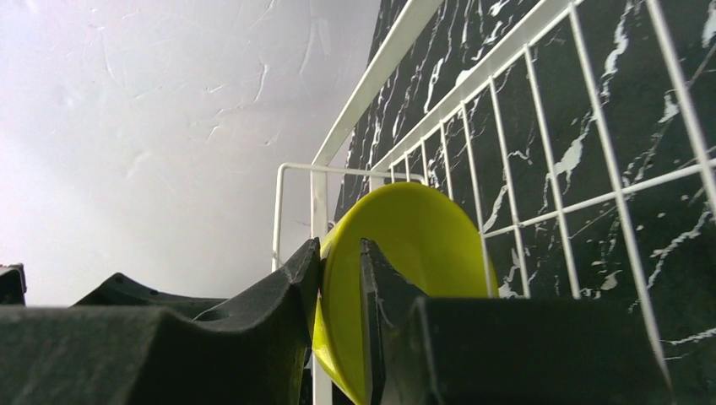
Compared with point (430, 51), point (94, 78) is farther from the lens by 12 cm.
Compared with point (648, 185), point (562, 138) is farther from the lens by 4 cm.
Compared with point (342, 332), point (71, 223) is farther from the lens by 43 cm.
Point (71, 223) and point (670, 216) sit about 72 cm from each other.
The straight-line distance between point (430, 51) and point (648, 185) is 25 cm.
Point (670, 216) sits 16 cm from the camera.
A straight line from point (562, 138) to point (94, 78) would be 55 cm long.
